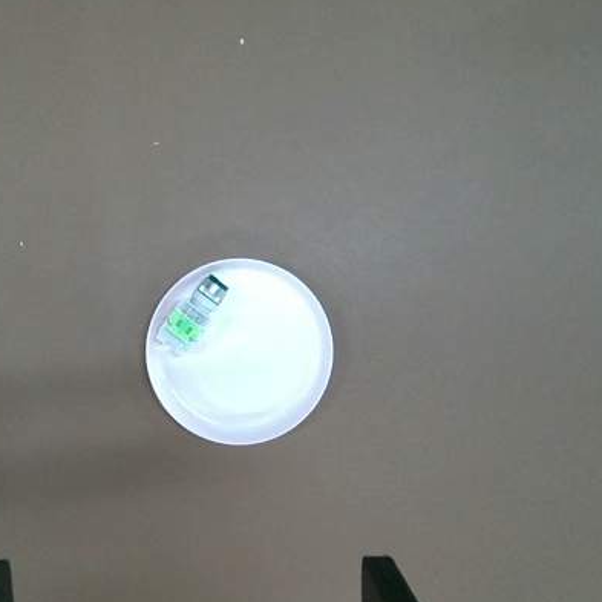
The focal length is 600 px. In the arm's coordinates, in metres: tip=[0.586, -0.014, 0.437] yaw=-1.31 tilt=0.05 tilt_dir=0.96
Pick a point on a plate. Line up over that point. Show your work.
Plate: pixel (251, 377)
Going straight down, the gripper lands at: (225, 377)
Error right in the picture ≈ 0.027 m
Error up in the picture ≈ -0.001 m
Picture right, in the arm's axes = (cos(yaw), sin(yaw)) = (cos(-1.31), sin(-1.31)) = (0.258, -0.966)
Picture up, in the arm's axes = (-sin(yaw), cos(yaw)) = (0.966, 0.258)
Move = error right · picture right + error up · picture up = 0.027 · (0.258, -0.966) + (-0.001) · (0.966, 0.258) = (0.006, -0.026) m
Target = tip + move = (0.586, -0.014) + (0.006, -0.026) = (0.592, -0.040) m
Length of the move = √(0.006² + (-0.026)²) = 0.027 m
Lined up already (within 0.02 m)? 0.027 ≥ 0.02, so no
